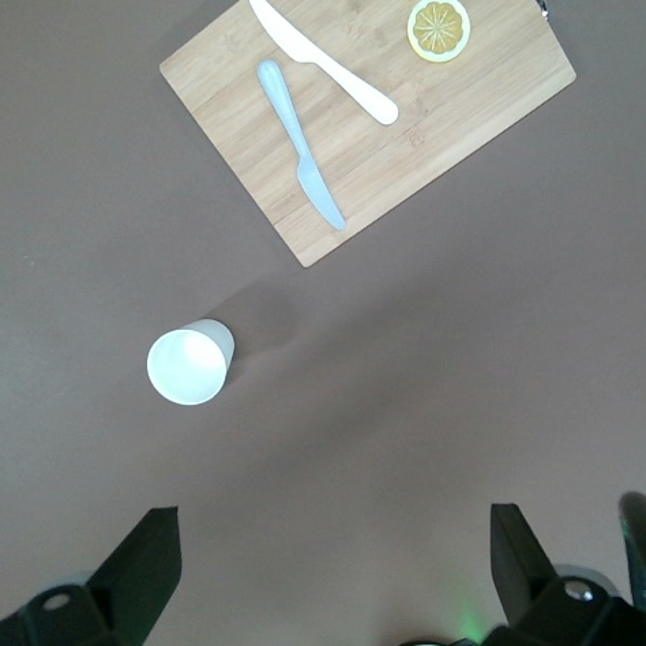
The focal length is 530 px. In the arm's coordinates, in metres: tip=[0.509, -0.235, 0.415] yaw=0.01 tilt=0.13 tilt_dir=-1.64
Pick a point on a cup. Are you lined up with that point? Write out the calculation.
Cup: pixel (190, 359)
Going straight down, the gripper lands at: (359, 280)
Gap right in the picture ≈ -0.165 m
Gap up in the picture ≈ -0.061 m
Picture right, in the arm's axes = (cos(yaw), sin(yaw)) = (cos(0.01), sin(0.01)) = (1.000, 0.010)
Picture up, in the arm's axes = (-sin(yaw), cos(yaw)) = (-0.010, 1.000)
Move = gap right × picture right + gap up × picture up = -0.165 × (1.000, 0.010) + (-0.061) × (-0.010, 1.000) = (-0.164, -0.063) m
Goal = tip + move = (0.509, -0.235) + (-0.164, -0.063) = (0.345, -0.298) m
Distance to move = √((-0.164)² + (-0.063)²) = 0.176 m
Lined up (within 0.02 m)? 0.176 ≥ 0.02, so no
